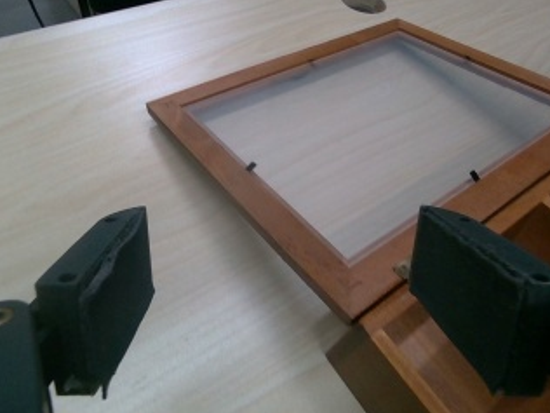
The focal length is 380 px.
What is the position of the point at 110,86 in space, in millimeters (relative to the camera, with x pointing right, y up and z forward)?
(-126, 92, 277)

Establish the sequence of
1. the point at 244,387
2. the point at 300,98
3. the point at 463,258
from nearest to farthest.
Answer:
the point at 463,258, the point at 244,387, the point at 300,98

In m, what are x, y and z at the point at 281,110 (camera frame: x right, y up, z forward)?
(0.004, 0.073, 0.290)

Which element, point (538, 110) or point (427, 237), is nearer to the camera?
point (427, 237)

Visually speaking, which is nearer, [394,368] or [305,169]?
[394,368]

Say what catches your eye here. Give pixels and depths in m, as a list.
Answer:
- lid (389, 135): 0.293 m

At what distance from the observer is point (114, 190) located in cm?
22.5

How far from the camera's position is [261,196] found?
0.649 ft

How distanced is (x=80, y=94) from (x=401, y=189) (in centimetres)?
24.0

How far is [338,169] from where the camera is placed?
265 millimetres

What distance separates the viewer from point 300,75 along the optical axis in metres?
0.316

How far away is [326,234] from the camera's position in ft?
0.763

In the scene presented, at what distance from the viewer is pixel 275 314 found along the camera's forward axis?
0.653ft

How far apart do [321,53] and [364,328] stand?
254mm

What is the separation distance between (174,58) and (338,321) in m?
0.243

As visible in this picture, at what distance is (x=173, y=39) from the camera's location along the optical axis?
0.322 m

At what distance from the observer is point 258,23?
35.6 cm

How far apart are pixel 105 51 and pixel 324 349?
0.281 meters
